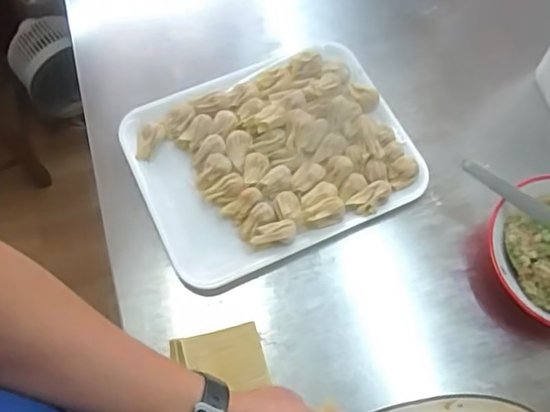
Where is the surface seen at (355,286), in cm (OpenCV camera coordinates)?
(9.0, 9.1, 64.8)

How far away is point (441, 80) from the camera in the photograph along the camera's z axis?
0.782m

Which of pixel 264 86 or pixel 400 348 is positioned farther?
pixel 264 86

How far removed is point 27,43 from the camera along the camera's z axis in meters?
1.430

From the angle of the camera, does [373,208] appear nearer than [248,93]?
Yes

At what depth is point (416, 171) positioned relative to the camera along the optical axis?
685 millimetres

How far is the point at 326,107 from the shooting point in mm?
715

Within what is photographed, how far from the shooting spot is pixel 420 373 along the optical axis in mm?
623

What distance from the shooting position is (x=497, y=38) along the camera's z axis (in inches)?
31.48

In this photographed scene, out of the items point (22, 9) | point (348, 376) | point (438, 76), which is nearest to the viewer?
point (348, 376)

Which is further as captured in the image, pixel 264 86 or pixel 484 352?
pixel 264 86

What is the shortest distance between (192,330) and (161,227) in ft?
0.432

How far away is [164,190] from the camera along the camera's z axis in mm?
699

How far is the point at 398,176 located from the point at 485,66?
9.24 inches

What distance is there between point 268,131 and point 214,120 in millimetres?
70

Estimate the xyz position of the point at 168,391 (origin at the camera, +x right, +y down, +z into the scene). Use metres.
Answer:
(-0.076, 0.131, 0.401)

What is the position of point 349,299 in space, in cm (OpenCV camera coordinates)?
(8.4, 10.5, 64.4)

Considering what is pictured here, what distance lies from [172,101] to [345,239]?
0.276 m

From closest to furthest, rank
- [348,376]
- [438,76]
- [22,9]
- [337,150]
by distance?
[348,376] < [337,150] < [438,76] < [22,9]

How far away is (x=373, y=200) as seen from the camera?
659mm

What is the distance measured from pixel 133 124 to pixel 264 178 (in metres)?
0.180

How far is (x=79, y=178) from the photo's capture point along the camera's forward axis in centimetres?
167.2

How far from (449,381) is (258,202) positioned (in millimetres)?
285
